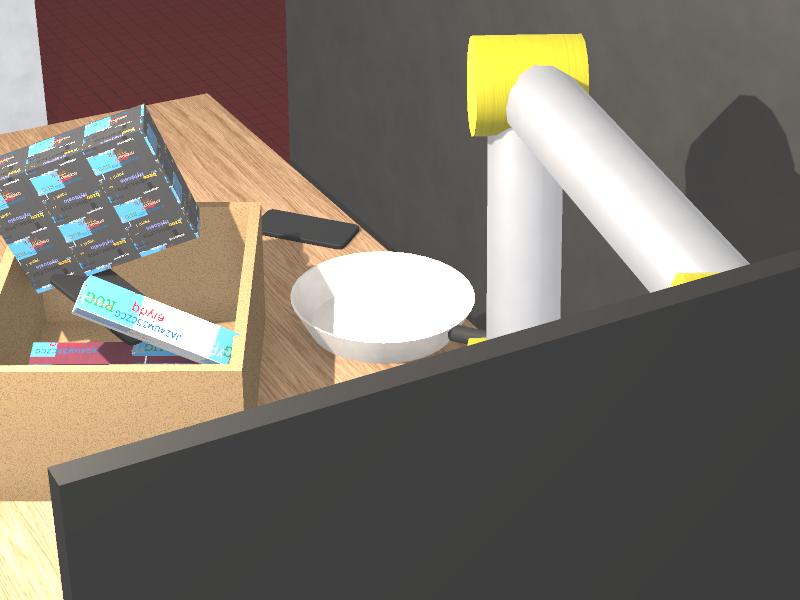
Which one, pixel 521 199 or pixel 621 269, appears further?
pixel 621 269

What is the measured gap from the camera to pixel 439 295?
2.222 m

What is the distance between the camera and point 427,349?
2.091 m

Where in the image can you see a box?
[94, 198]

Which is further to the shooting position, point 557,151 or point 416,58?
point 416,58

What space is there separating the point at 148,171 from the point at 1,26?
253.9cm

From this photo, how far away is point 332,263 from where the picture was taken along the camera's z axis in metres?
2.233

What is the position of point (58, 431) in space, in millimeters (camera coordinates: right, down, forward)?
(-370, 142, 1792)

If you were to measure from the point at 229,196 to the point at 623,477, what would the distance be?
1.433 m

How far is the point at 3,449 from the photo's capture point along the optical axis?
1802mm

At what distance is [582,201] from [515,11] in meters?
0.749

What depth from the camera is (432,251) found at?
2583mm

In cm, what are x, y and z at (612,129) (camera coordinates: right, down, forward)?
(19.7, -15.8, 153.7)

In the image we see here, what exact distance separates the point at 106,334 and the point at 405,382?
3.904 feet

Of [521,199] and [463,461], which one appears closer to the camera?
[463,461]

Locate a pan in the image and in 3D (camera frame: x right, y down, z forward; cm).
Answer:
(384, 306), at (-2.1, 0.9, 220.8)

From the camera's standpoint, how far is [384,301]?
7.283 feet

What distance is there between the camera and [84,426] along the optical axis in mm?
1789

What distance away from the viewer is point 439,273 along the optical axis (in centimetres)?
222.7
